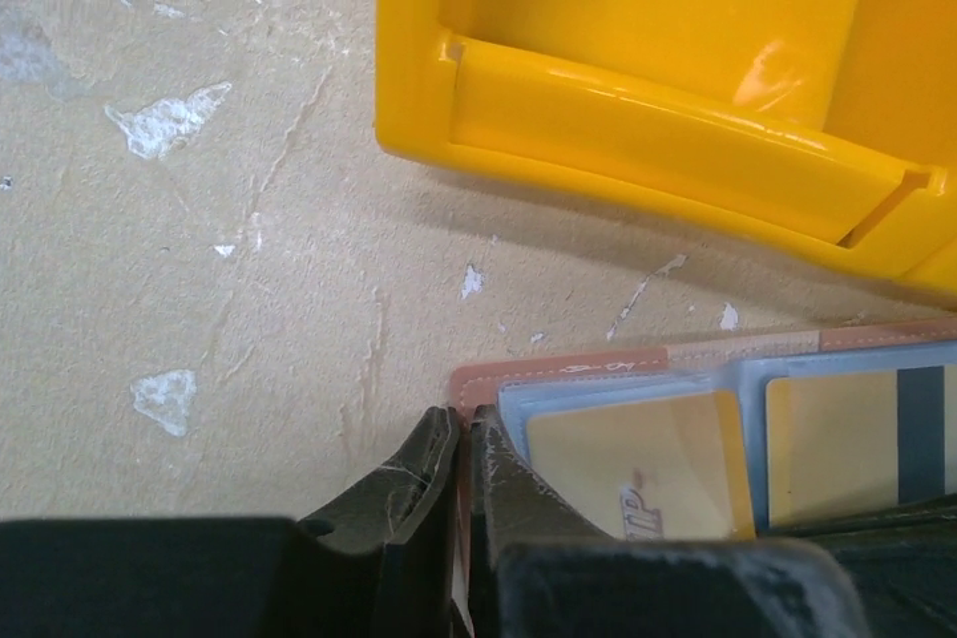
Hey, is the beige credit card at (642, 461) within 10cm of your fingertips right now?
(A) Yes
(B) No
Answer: A
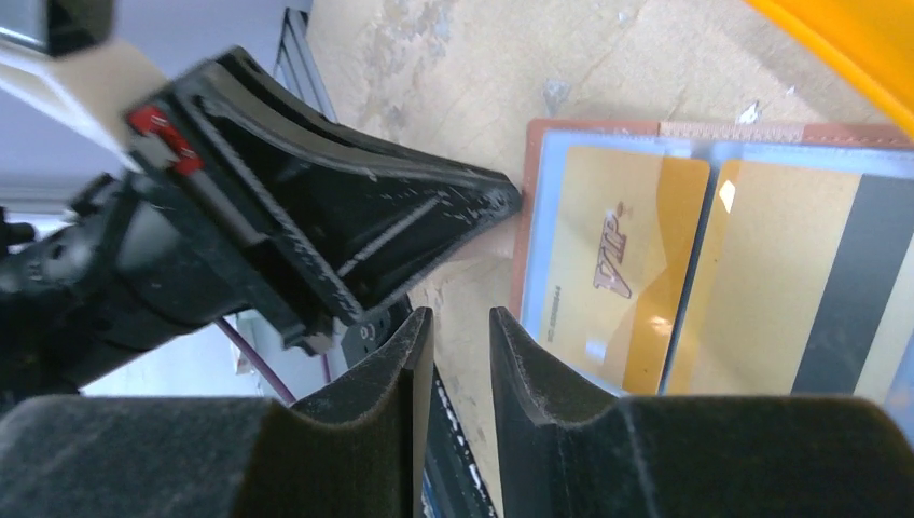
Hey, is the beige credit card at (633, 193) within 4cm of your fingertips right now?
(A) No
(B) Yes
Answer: A
